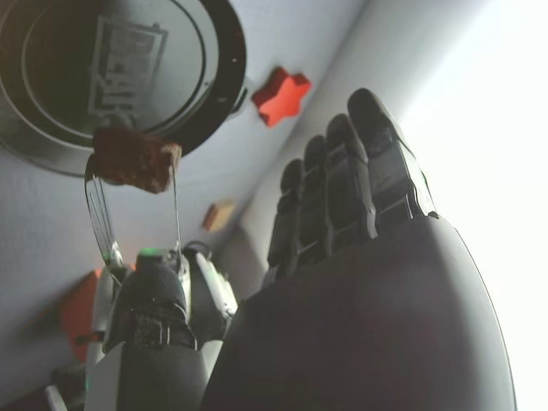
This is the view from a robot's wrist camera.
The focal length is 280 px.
- For this image, determine the depth of point [435, 156]. Measure in cm.
= 27.0
- Point [82, 285] and point [301, 91]: which is further from the camera?
= point [82, 285]
- does point [45, 86] sit further than 7 cm away from the lens
Write 1 for yes and 0 for no.
= 1
- quick q: point [455, 201] under 10 cm from the cam? Write 1 for yes and 0 for no.
= 0
- Distance from point [301, 91] to point [455, 201]? Measure in cm.
= 18.9
- Find the depth of point [195, 216]. Measure in cm.
= 37.0
